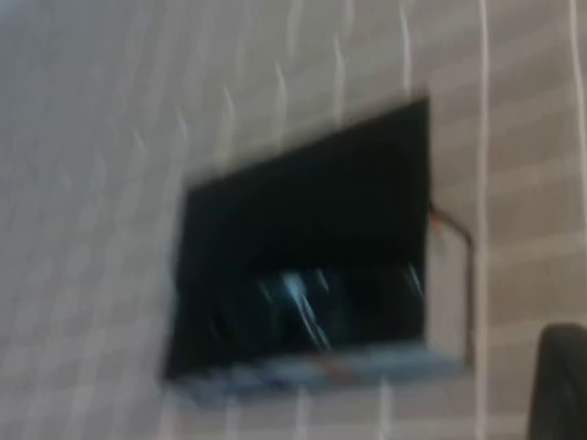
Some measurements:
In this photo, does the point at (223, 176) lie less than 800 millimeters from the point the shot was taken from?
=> Yes.
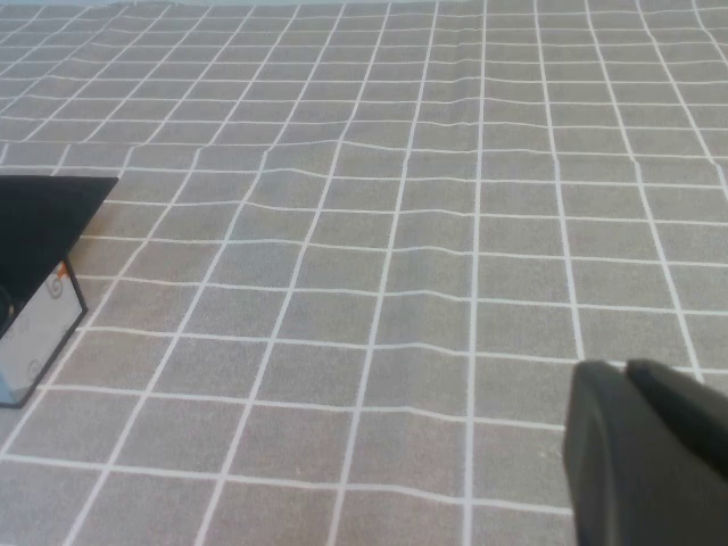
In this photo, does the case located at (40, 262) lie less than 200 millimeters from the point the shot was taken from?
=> No.
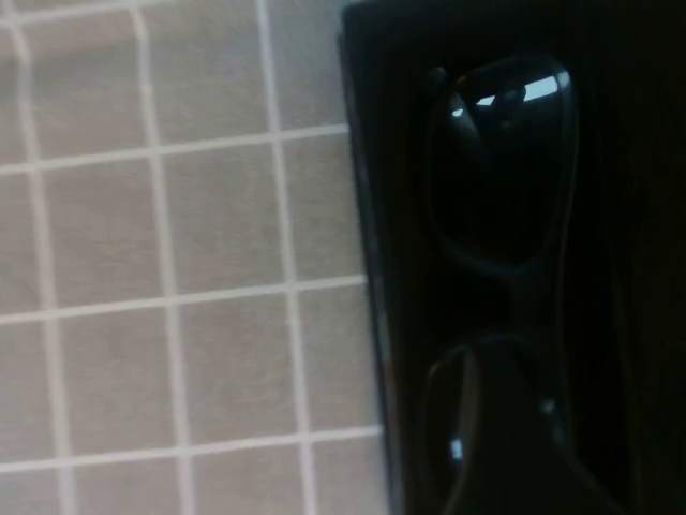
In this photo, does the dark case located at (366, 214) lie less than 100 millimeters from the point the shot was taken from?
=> No.
